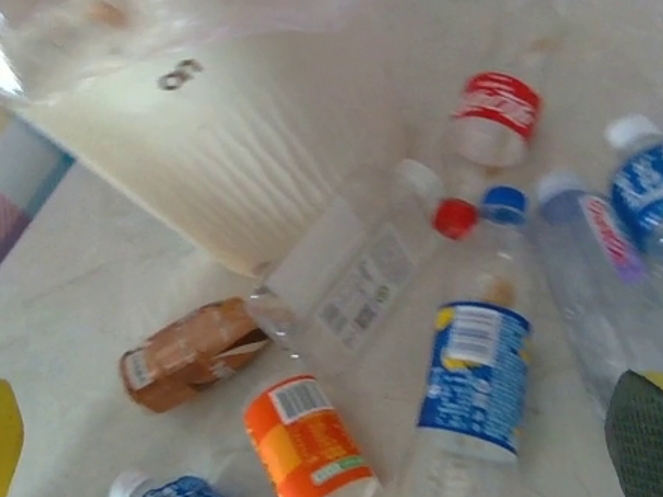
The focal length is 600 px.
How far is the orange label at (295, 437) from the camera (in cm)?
35.5
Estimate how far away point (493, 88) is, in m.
0.446
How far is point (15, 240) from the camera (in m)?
0.793
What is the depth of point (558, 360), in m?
0.372
